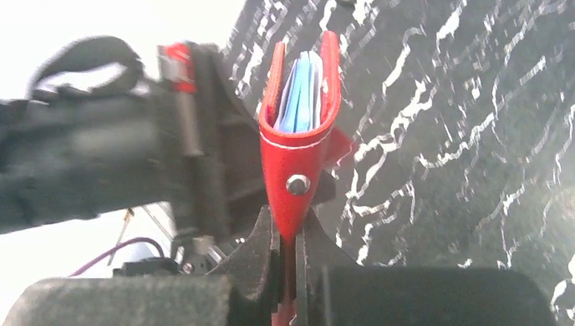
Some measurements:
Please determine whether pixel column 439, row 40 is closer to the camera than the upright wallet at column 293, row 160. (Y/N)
N

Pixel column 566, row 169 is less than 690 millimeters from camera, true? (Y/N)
Y

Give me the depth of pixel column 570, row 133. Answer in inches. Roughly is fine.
Approx. 11 inches

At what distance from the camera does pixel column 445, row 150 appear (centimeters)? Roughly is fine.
Approx. 35 centimeters

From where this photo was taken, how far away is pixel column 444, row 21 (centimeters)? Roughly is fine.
Approx. 38 centimeters

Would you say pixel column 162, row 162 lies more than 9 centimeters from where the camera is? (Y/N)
Y

